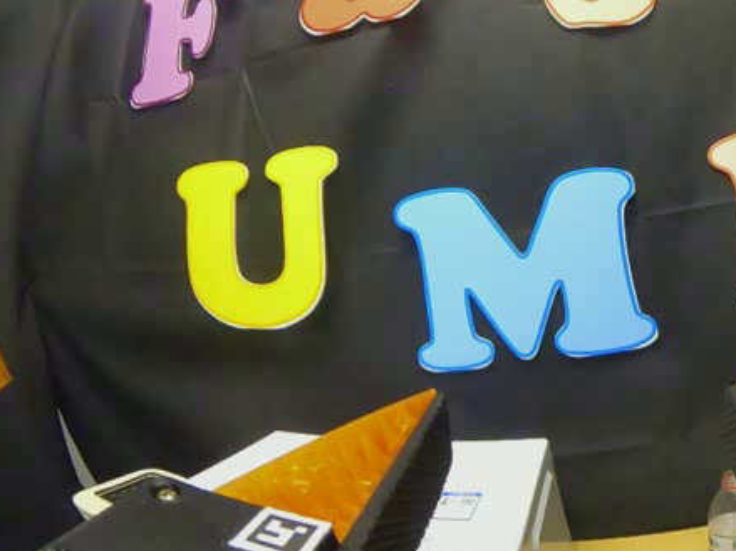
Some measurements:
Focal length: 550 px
Quick sanity check: pixel (205, 329) more than 2100 mm out from the camera? (yes/no)
Answer:
No.
Between pixel (329, 260) and pixel (637, 340), which is at greater depth?
Answer:
Pixel (329, 260).
Tell me the distance from the viewpoint to pixel (161, 339).
Answer:
949 mm.
nearer the camera? pixel (368, 446) or pixel (131, 273)
Answer:
Pixel (368, 446).
Quick one: depth of pixel (200, 0)?
Answer:
932 mm.
How far apart, point to point, are pixel (637, 340) and pixel (368, 446)?
Answer:
658 mm.
